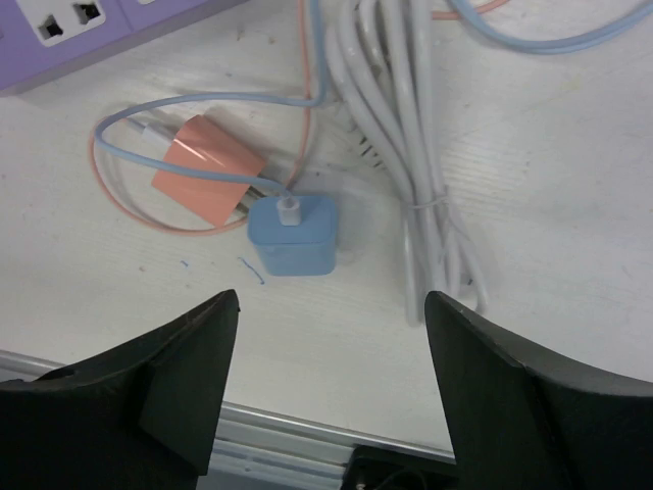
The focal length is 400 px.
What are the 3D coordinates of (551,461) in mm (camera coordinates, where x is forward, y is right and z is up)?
(66, 36, -35)

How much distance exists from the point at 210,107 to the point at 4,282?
20.8 centimetres

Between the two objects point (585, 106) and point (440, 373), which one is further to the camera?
point (585, 106)

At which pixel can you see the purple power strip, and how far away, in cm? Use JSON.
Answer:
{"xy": [102, 29], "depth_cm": 16.2}

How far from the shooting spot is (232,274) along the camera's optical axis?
25.7 cm

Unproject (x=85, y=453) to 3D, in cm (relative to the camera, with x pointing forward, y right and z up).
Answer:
(6.1, -3.8, -3.1)

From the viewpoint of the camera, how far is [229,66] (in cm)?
19.4

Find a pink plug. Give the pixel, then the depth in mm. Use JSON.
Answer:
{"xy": [214, 148], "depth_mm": 194}

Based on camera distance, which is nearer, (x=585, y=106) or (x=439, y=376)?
(x=439, y=376)

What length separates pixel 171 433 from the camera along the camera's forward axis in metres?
0.09

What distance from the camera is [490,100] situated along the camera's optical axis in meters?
0.19

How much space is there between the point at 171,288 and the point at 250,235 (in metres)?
0.11

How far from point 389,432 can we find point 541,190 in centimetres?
22.2

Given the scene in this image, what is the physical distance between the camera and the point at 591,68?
179 millimetres

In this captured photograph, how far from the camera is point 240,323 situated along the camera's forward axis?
0.913 ft

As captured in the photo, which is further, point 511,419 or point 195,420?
point 195,420

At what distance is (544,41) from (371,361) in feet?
0.70

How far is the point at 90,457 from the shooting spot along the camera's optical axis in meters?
0.06

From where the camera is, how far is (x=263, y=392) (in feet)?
1.03
